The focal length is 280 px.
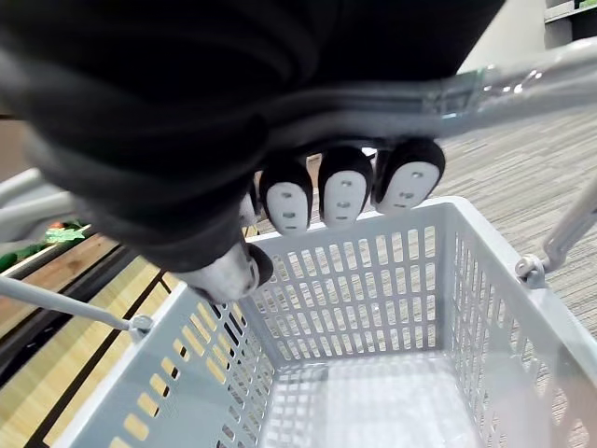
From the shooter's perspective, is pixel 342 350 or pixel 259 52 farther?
pixel 342 350

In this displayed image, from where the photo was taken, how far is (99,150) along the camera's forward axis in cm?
6.3

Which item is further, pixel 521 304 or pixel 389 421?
pixel 389 421

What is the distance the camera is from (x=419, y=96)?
0.270 ft

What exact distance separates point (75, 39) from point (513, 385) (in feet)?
0.816

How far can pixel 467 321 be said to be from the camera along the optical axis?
0.803 feet

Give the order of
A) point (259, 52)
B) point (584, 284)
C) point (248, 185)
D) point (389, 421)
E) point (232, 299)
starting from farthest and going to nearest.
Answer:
point (584, 284) > point (389, 421) > point (232, 299) > point (248, 185) > point (259, 52)

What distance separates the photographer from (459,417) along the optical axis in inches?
11.03

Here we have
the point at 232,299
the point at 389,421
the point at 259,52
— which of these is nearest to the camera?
the point at 259,52

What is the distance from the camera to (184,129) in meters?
0.066

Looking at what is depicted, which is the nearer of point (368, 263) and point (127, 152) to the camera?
point (127, 152)

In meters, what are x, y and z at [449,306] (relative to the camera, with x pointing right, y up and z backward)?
(0.162, -0.074, -0.291)

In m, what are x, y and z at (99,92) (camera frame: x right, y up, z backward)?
(-0.039, 0.029, -0.056)

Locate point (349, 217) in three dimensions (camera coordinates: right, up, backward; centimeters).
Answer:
(2.3, 0.7, -11.4)

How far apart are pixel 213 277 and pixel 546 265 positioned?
0.521ft

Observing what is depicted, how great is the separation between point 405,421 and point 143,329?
27.8 cm

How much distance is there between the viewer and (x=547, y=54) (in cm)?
7.2

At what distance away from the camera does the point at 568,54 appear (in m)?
0.069

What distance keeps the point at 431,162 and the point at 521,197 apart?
3.672 ft

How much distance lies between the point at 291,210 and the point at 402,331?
0.957 ft

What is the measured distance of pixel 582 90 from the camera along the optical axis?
2.73 inches

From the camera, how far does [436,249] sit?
0.897 ft

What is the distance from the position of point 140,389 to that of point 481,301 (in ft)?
0.831
